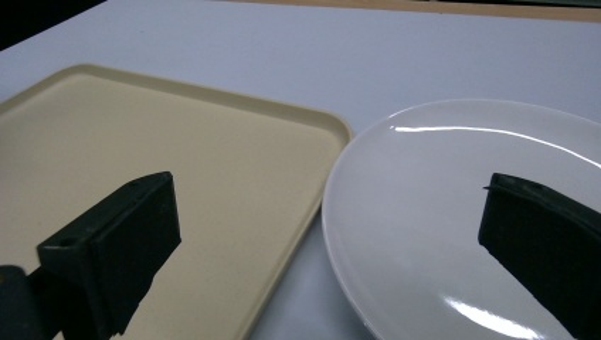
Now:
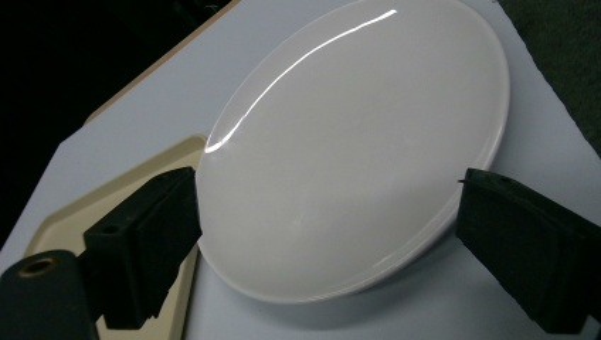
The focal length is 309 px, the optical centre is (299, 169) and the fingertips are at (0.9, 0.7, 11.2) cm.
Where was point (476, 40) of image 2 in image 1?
out of view
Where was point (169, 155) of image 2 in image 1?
[287, 111]
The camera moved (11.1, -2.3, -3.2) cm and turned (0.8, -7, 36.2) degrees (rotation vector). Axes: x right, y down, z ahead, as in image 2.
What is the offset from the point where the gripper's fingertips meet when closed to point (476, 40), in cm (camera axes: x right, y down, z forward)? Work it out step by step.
In image 1: out of view, so can't triangulate
Estimated depth: about 14.8 cm
Right of the camera: about 8.6 cm
Down from the camera: about -6.3 cm
Offset = (right, down, depth) - fingertips = (8.6, -6.3, 14.8) - (0.9, 0.7, 11.2) = (7.7, -7.0, 3.6) cm
Would the fingertips close on that exact spot? no
